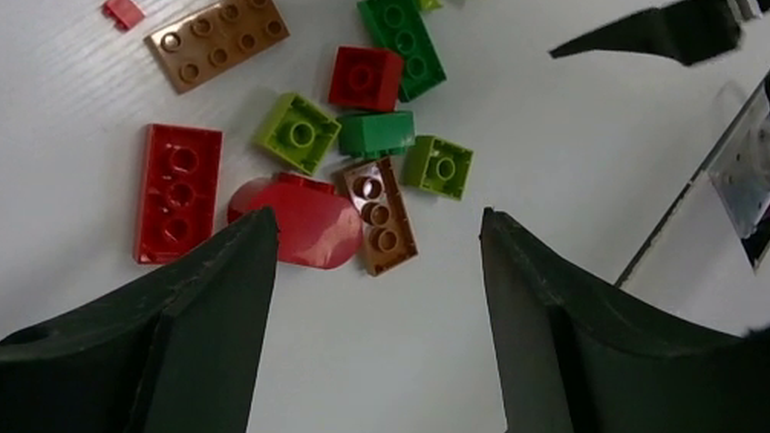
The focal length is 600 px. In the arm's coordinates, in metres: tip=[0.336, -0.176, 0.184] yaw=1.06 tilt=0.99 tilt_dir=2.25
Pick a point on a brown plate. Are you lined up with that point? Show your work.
Brown plate: at (377, 214)
Spot straight below the gripper: (215, 192)
Offset right in the image ≈ 0.091 m
Offset up in the image ≈ -0.015 m
Image right, in the arm's axes = (cos(yaw), sin(yaw)) = (cos(1.06), sin(1.06)) = (0.489, 0.872)
Image up, in the arm's axes = (-sin(yaw), cos(yaw)) = (-0.872, 0.489)
Move = offset right · image right + offset up · image up = 0.091 · (0.489, 0.872) + (-0.015) · (-0.872, 0.489) = (0.058, 0.072) m
Goal = tip + move = (0.336, -0.176) + (0.058, 0.072) = (0.394, -0.104) m
Distance to move = √(0.058² + 0.072²) = 0.092 m
Lined up (within 0.02 m)? 0.092 ≥ 0.02, so no
